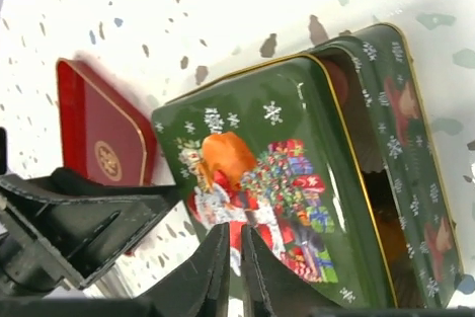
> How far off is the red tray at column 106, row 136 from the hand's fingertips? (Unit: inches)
~14.8 inches
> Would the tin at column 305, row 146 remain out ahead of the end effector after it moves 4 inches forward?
No
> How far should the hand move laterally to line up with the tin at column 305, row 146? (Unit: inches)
Right 1.4 inches
